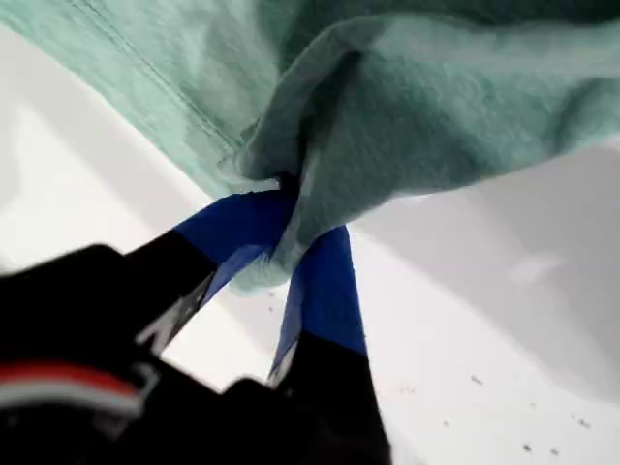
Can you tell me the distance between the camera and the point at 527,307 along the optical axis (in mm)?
132

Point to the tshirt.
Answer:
[407, 107]

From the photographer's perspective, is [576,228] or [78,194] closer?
[576,228]

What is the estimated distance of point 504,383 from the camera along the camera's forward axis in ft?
0.51

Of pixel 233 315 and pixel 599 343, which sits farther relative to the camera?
pixel 233 315

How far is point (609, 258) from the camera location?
0.371 feet

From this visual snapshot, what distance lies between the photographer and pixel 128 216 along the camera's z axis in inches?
8.26

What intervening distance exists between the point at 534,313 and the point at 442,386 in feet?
0.17

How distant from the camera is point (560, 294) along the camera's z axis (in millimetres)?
125

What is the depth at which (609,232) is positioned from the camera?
0.360 feet

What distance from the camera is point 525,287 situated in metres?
0.13

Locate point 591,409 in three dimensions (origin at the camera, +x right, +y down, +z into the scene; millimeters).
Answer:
(87, 54, 147)

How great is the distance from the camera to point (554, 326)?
13.2cm

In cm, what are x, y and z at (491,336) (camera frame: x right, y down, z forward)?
(5.6, 3.1, 14.4)

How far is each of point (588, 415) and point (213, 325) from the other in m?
0.15

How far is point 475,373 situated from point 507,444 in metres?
0.04

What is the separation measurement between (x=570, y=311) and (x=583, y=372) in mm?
25
